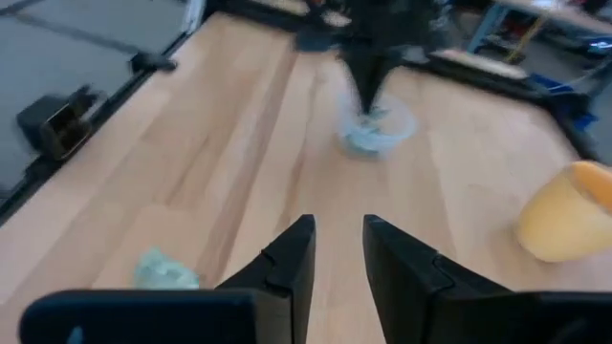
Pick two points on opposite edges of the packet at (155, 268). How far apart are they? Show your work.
True size ≈ 4.2 cm
Edge pixels: (135, 268), (189, 268)
Size in pixels = 189 − 135 = 54 px
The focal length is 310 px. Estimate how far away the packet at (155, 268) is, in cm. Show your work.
Depth = focal length × true size / size in pixels = 310 × 4.2 / 54 = 24.1 cm
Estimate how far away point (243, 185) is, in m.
0.336
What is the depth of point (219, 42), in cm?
53.2
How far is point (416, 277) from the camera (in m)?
0.064
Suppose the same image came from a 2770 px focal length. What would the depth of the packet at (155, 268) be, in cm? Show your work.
Depth = focal length × true size / size in pixels = 2770 × 4.2 / 54 = 215.4 cm
